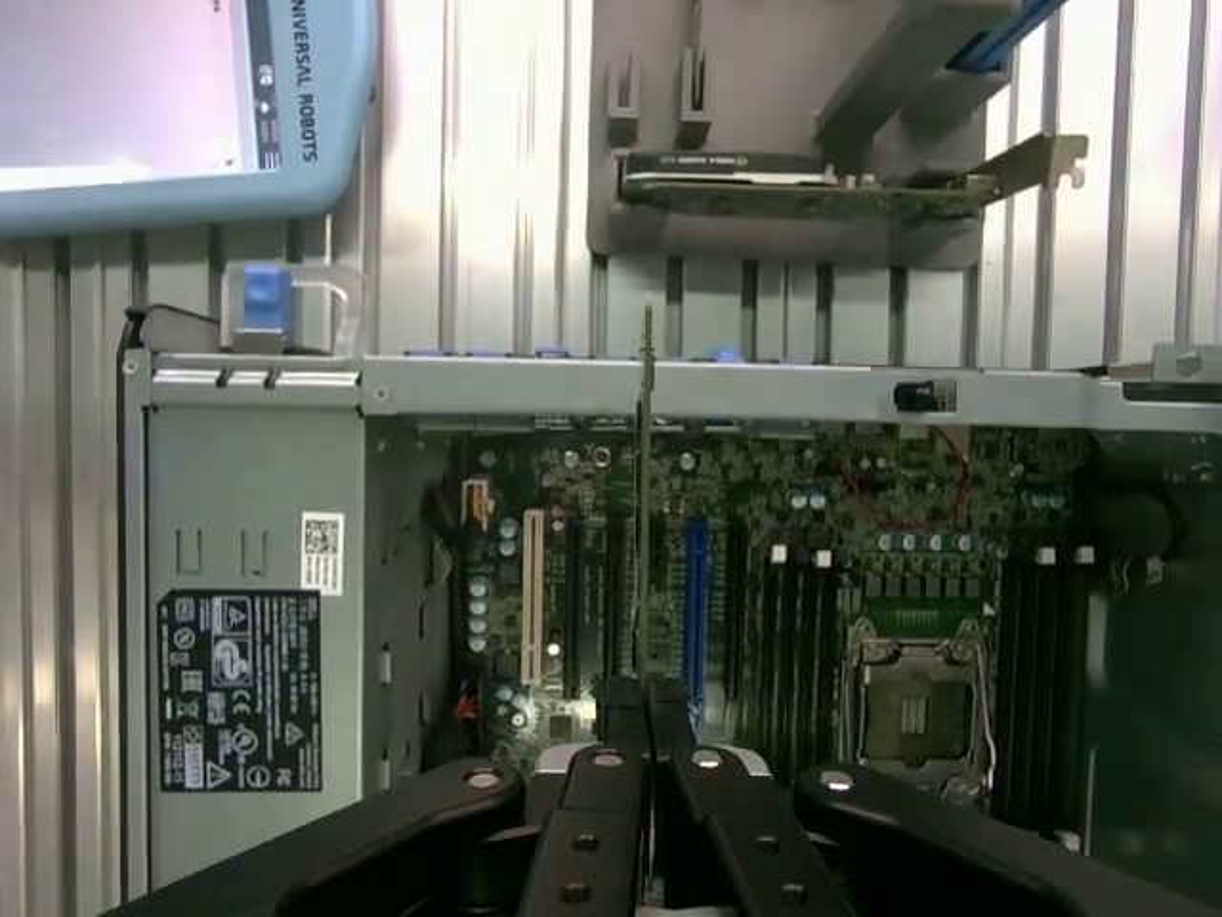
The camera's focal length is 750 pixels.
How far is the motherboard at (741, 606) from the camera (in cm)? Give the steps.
Actual size ≈ 27.7 cm
Endpoints: (462, 598), (1002, 615)
Apparent size = √((1002 − 462)² + (615 − 598)²) = 540 px
Depth = focal length × actual size / apparent size = 750 × 27.7 / 540 = 38.5 cm
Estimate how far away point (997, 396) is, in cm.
23.2
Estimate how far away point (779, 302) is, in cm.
39.8
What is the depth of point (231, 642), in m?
0.231
